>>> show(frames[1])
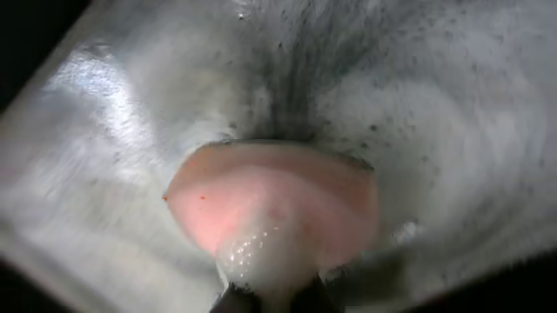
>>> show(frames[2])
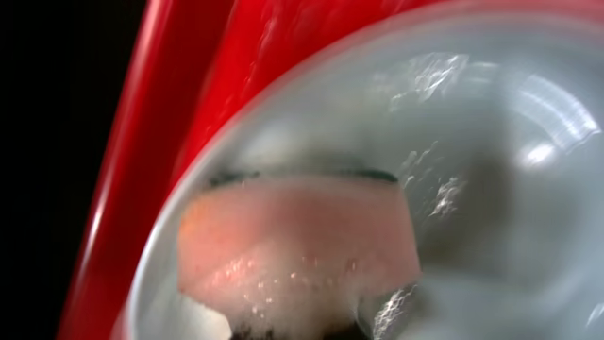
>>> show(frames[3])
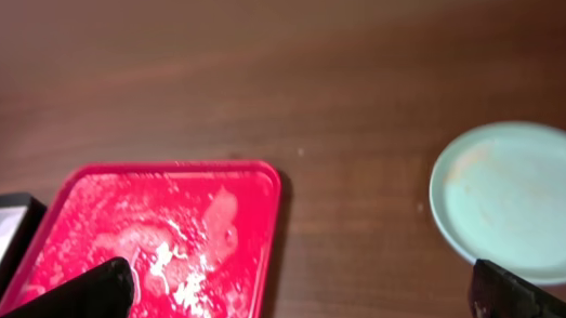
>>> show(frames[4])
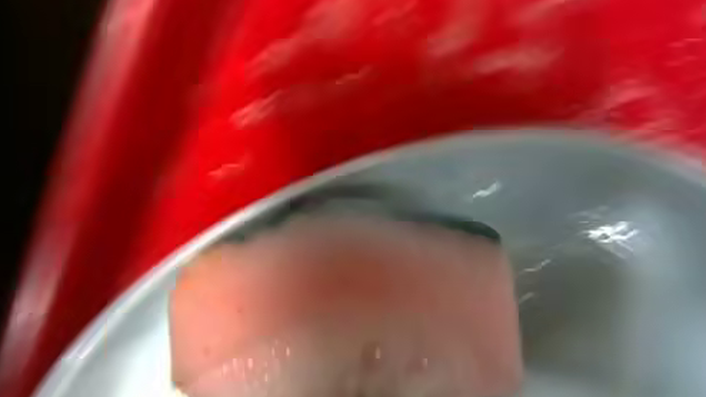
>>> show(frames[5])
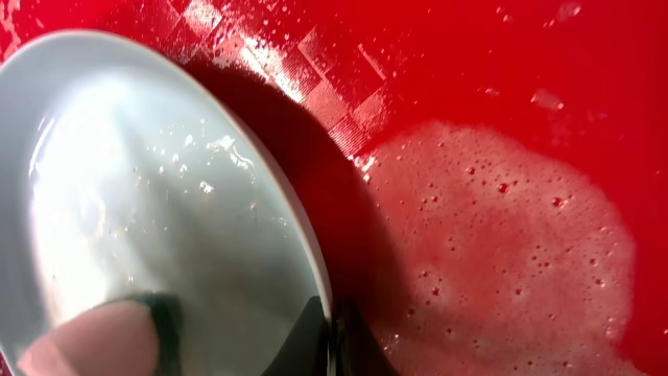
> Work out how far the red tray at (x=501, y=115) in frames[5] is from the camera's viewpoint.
roughly 7.6 centimetres
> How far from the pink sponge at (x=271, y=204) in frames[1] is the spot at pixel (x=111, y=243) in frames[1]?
roughly 9.0 centimetres
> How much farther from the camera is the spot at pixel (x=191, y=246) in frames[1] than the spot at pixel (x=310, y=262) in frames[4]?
4.1 centimetres
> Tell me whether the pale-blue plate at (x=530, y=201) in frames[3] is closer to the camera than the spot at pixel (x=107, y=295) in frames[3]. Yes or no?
no
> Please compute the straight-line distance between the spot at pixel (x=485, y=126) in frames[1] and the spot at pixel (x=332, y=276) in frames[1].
roughly 8.2 centimetres
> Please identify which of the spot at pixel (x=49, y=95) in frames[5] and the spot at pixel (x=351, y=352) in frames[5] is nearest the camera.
the spot at pixel (x=351, y=352) in frames[5]
